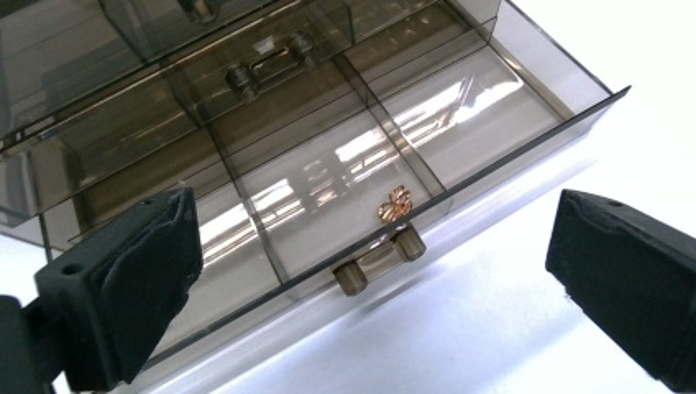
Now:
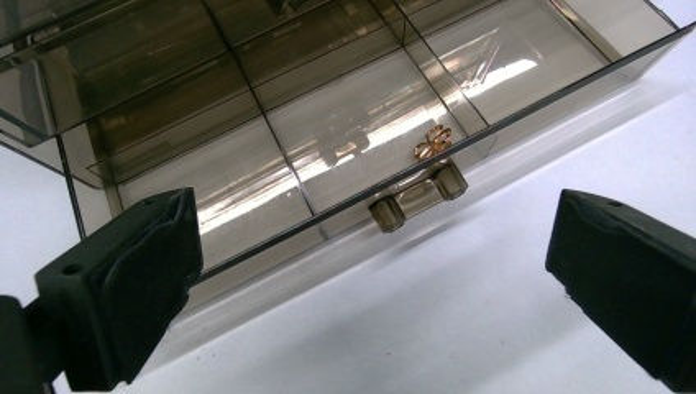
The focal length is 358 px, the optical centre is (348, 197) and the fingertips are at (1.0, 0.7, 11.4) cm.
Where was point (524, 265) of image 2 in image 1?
[486, 319]
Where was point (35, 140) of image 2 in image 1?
[17, 221]
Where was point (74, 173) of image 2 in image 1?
[54, 244]
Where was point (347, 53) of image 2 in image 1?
[314, 118]
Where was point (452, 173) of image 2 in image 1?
[410, 236]
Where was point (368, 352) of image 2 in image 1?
out of view
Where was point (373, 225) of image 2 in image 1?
[337, 287]
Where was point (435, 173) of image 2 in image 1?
[395, 236]
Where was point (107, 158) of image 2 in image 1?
[90, 229]
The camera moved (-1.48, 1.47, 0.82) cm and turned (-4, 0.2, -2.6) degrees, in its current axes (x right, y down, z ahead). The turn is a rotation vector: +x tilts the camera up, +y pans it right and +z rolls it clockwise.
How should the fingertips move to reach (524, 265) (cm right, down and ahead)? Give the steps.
Match in image 1: (486, 319)
Lens distortion: small
With the camera's turn undone = (486, 319) rotated by (4, -0.2, 2.6) degrees = (477, 297)
Shift in x = 477 − 524 = -47 px
Pixels from centre = 477 − 348 = 129 px
Depth = (focal length × move right − pixels from centre × move ahead) ÷ shift = (358 × (-1.48) − 129 × 0.82) ÷ (-47) = (-529.84 − 105.78) ÷ (-47) = -635.62 ÷ (-47) = 13.5 cm
Right of the camera = (x − centre x) × depth ÷ focal length = (524 − 348) × 13.5 ÷ 358 = 6.6 cm
Down from the camera = (y − centre y) × depth ÷ focal length = (265 − 197) × 13.5 ÷ 358 = 2.6 cm
From the fingertips = (right, down, depth) − fingertips = (6.6, 2.6, 13.5) − (1.0, 0.7, 11.4) = (5.6, 1.9, 2.1) cm
If I closed now, would that point be between the fingertips? no
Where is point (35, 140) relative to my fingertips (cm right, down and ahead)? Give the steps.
Match in image 1: (17, 221)
Lens distortion: small
With the camera's turn undone = (17, 221) rotated by (4, -0.2, 2.6) degrees = (15, 181)
Shift in y = 181 − 140 = 41 px
Pixels from centre = 181 − 197 = -16 px
Depth = (focal length × move down − pixels from centre × move ahead) ÷ shift = (358 × 1.47 − (-16) × 0.82) ÷ 41 = (526.26 − (-13.12)) ÷ 41 = 539.38 ÷ 41 = 13.2 cm
Right of the camera = (x − centre x) × depth ÷ focal length = (35 − 348) × 13.2 ÷ 358 = -11.5 cm
Down from the camera = (y − centre y) × depth ÷ focal length = (140 − 197) × 13.2 ÷ 358 = -2.1 cm
From the fingertips = (right, down, depth) − fingertips = (-11.5, -2.1, 13.2) − (1.0, 0.7, 11.4) = (-12.5, -2.8, 1.8) cm
If I closed now, would that point be between the fingertips? no
